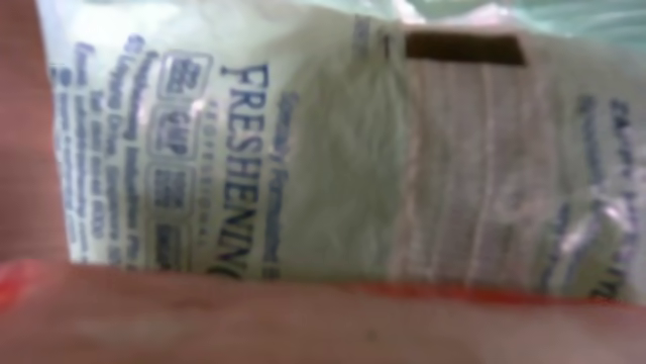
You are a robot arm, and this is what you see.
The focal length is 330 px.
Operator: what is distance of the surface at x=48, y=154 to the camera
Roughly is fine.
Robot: 10 inches.
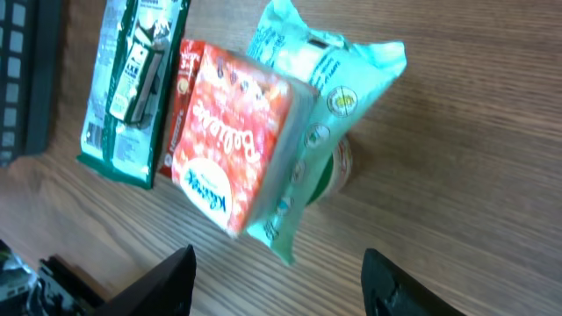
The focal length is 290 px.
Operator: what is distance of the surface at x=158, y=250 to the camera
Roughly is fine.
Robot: 14 inches.
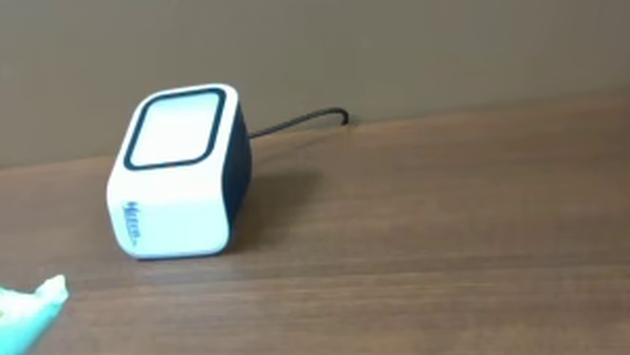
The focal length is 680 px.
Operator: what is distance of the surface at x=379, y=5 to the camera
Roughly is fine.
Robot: 23 inches.
